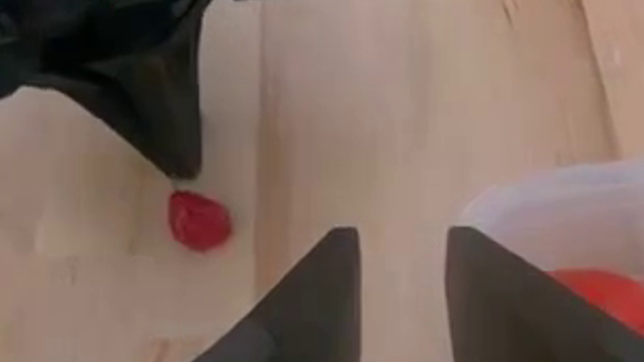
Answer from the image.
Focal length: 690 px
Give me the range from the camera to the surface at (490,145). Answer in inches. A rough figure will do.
10 inches
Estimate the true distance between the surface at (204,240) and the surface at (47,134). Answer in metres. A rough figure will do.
0.10 metres
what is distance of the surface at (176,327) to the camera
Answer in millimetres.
257 millimetres
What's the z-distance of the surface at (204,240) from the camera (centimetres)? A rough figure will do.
27 centimetres
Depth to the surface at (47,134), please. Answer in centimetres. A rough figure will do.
30 centimetres
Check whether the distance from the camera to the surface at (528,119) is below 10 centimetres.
No
